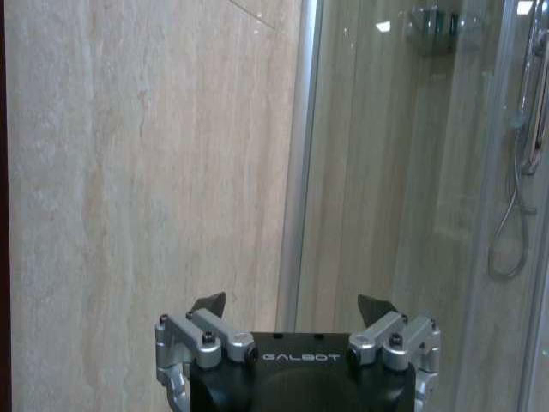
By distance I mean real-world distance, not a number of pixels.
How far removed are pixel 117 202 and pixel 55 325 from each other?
6.03 inches

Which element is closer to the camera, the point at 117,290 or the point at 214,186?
the point at 117,290

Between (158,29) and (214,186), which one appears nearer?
(158,29)

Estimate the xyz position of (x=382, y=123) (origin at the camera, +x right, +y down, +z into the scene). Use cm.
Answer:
(21.5, -13.1, 57.4)

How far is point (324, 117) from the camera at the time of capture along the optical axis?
0.653 m

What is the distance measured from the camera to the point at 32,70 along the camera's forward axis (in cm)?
34.7

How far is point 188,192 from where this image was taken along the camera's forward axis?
0.513 meters

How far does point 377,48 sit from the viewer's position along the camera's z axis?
0.581m

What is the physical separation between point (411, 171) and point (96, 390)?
2.024 ft

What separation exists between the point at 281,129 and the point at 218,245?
0.825ft

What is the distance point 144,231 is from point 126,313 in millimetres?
106

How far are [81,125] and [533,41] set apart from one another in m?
0.666

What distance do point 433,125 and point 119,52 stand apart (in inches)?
20.87

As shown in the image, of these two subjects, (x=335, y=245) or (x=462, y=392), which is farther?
(x=335, y=245)

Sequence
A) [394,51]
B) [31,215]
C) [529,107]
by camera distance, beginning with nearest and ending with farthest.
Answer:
1. [31,215]
2. [529,107]
3. [394,51]

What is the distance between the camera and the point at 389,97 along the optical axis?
56.5 centimetres

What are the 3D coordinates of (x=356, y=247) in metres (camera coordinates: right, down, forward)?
(0.170, 0.063, 0.603)

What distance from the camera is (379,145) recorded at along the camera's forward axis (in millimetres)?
577

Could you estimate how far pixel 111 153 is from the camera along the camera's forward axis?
0.419 metres

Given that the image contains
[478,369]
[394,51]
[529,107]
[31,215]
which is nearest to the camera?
[31,215]

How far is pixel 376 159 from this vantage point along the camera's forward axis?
0.580 m

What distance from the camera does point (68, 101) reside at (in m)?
0.375

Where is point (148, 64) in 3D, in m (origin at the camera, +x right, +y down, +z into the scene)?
(-0.201, -0.169, 0.439)
